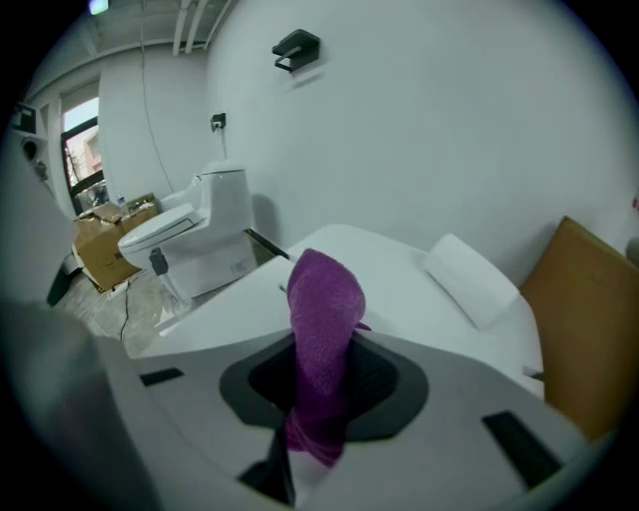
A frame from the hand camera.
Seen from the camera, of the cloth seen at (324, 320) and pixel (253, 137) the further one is pixel (253, 137).
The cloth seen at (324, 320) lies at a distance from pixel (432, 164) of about 394 millimeters.
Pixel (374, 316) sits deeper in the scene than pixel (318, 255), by 33 millimeters.
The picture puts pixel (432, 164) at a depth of 268 millimeters.
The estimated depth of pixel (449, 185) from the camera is 261 millimeters.
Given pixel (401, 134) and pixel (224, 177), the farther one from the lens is pixel (224, 177).
